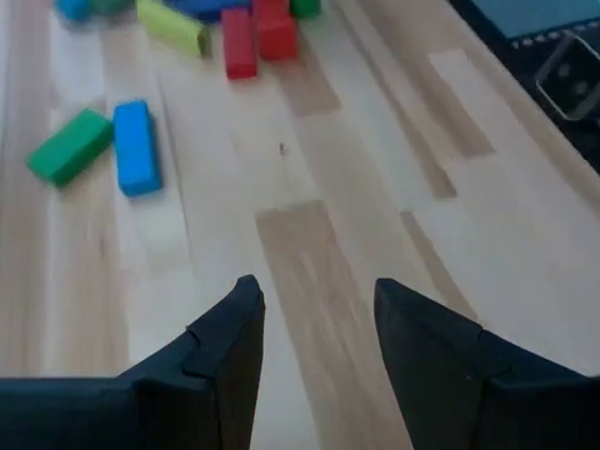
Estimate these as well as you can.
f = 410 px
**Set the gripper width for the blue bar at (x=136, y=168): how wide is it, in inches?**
about 1.0 inches

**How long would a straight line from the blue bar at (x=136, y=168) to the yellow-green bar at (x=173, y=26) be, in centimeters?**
about 14.4 centimeters

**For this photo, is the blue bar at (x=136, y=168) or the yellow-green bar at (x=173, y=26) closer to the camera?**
the blue bar

